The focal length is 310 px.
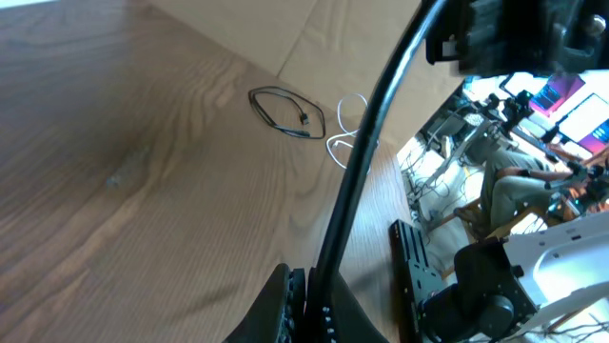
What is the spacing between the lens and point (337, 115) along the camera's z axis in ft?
2.778

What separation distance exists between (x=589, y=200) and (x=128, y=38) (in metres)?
1.799

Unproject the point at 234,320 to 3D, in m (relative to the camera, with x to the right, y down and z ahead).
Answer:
(-0.076, 0.156, 0.322)

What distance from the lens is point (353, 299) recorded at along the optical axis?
70 mm

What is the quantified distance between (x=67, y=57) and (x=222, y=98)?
24.8cm

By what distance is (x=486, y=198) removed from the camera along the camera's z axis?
2.001 m

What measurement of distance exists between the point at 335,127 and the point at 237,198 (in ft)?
1.352

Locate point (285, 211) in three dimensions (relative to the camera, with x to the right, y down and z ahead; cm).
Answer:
(-3.2, 6.1, 48.0)

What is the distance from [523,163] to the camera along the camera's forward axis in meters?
1.790

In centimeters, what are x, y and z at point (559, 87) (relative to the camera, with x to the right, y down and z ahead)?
(193.5, -64.5, 233.7)

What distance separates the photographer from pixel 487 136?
217.5cm

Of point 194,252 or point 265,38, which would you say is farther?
point 265,38

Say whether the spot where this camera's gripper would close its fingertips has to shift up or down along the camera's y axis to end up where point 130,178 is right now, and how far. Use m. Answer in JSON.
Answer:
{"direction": "up", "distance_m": 0.025}

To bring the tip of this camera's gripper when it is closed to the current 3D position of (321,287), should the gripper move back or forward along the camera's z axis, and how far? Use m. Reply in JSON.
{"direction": "back", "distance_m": 0.017}

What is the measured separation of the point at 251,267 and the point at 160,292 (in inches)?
4.22

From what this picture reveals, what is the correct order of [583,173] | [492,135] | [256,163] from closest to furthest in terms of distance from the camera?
1. [256,163]
2. [583,173]
3. [492,135]

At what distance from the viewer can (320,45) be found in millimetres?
761

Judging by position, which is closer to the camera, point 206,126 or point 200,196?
point 200,196

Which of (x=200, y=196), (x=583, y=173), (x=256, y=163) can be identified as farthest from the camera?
(x=583, y=173)

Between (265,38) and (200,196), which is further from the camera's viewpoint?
(265,38)

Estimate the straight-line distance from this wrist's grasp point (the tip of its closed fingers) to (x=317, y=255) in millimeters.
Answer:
364

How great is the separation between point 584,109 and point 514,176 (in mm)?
1329

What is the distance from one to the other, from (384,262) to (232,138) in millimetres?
332

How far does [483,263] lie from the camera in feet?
1.182

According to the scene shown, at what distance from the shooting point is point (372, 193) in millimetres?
653

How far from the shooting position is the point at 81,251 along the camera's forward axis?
0.965ft

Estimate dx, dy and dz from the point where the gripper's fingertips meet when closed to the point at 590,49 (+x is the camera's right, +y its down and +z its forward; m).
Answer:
(0.121, -0.086, 0.035)
